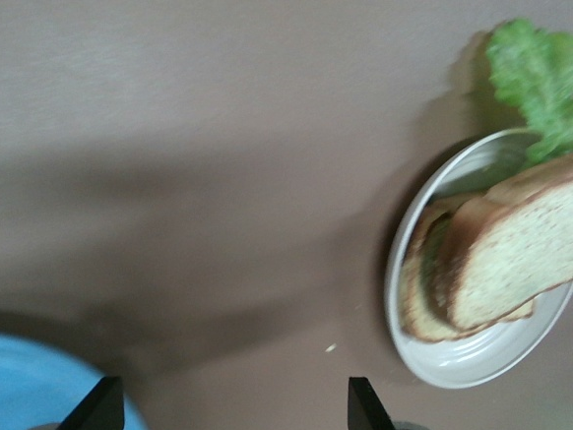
depth reading for the round shallow blue plastic plate at (9,386): 7.5 in.
wrist-cam gripper alignment to the round shallow blue plastic plate at (9,386): Left: 4.6 in and down: 0.6 in.
